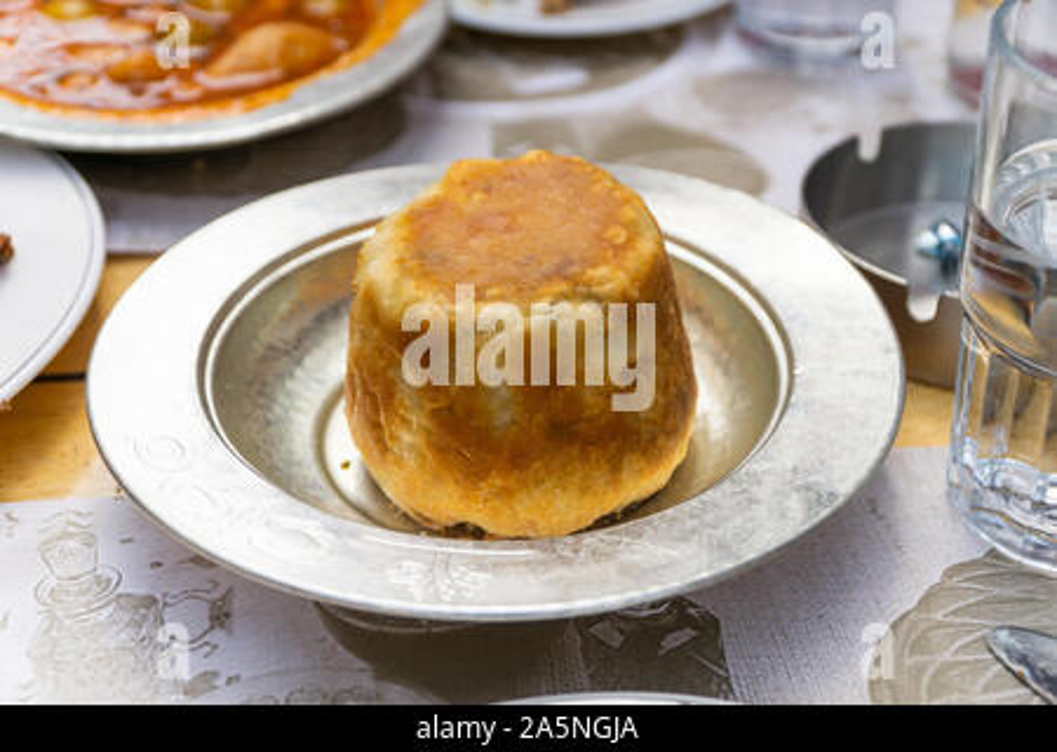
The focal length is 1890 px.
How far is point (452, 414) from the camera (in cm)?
48.6
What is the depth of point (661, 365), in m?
0.501
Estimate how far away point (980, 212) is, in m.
0.488
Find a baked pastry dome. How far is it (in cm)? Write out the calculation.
Location: (529, 414)
Edge pixels: (515, 536), (524, 156)
Size in pixels = √((524 − 515)² + (536 − 156)²) = 380 px
Actual size ≈ 10.0 cm
Depth = focal length × actual size / size in pixels = 1890 × 10.0 / 380 = 49.7 cm
